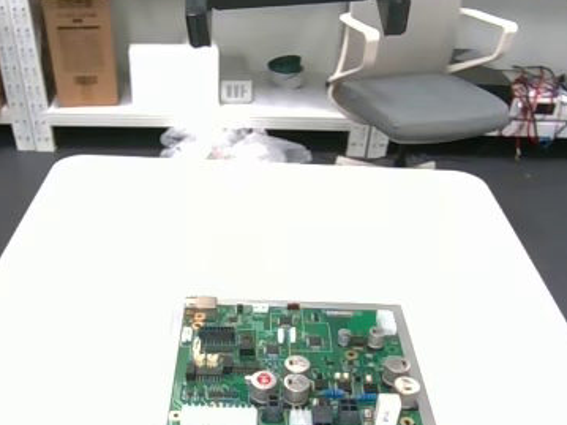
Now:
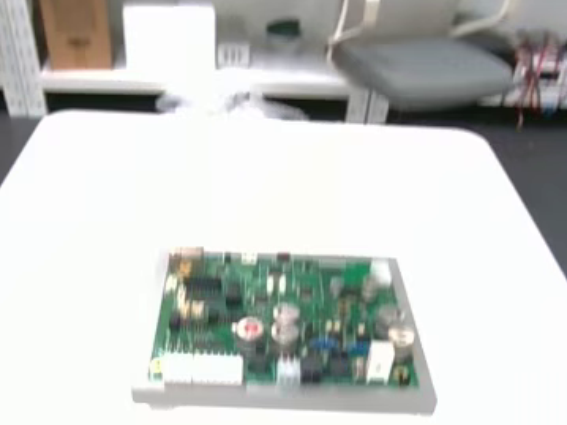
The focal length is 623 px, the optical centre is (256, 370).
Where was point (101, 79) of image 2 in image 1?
[108, 113]
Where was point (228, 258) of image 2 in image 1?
[240, 308]
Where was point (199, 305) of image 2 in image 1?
[214, 356]
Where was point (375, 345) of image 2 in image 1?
[382, 394]
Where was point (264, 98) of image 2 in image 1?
[267, 133]
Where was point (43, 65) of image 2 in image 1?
[51, 102]
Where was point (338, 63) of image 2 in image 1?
[339, 100]
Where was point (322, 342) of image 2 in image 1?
[332, 392]
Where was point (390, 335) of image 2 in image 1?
[397, 384]
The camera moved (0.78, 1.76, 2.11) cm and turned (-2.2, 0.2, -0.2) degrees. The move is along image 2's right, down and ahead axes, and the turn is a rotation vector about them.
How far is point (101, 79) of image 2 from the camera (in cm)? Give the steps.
In image 1: (108, 113)
Lens distortion: small
With the camera's turn undone = (108, 113) rotated by (2.2, -0.2, 0.2) degrees = (104, 84)
Parallax in y = 84 − 79 = 5 px, too small to triangulate
Estimated depth ≈ 247.7 cm
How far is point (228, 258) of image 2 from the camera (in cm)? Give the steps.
In image 1: (240, 308)
Lens distortion: small
With the camera's turn undone = (240, 308) rotated by (2.2, -0.2, 0.2) degrees = (238, 284)
Parallax in y = 284 − 258 = 26 px
Pixels from centre = 284 − 370 = -86 px
Depth = (focal length × move down − pixels from centre × move ahead) / parallax = (623 × 1.76 − (-86) × 2.11) / 26 = (1096.48 − (-181.46)) / 26 = 1277.94 / 26 = 49.2 cm
